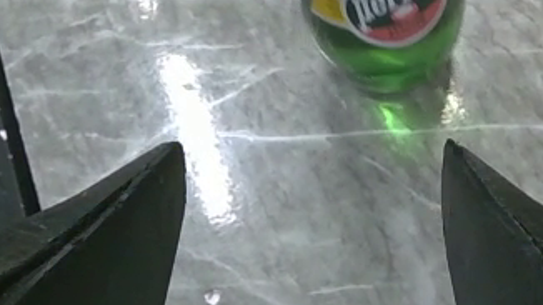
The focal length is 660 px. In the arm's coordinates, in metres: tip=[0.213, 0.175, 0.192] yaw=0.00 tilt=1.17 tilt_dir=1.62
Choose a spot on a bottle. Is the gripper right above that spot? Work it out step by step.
Bottle: pixel (392, 40)
Where the gripper would land: (369, 224)
Offset right in the picture: about 0.017 m
Offset up in the picture: about 0.053 m
Picture right, in the arm's axes = (cos(yaw), sin(yaw)) = (cos(0.00), sin(0.00)) = (1.000, 0.000)
Picture up, in the arm's axes = (-sin(yaw), cos(yaw)) = (0.000, 1.000)
Move = offset right * picture right + offset up * picture up = 0.017 * (1.000, 0.000) + 0.053 * (0.000, 1.000) = (0.017, 0.053) m
Goal = tip + move = (0.213, 0.175) + (0.017, 0.053) = (0.230, 0.228) m
Distance to move = sqrt(0.017^2 + 0.053^2) = 0.056 m
Lined up (within 0.02 m)? 0.056 >= 0.02, so no
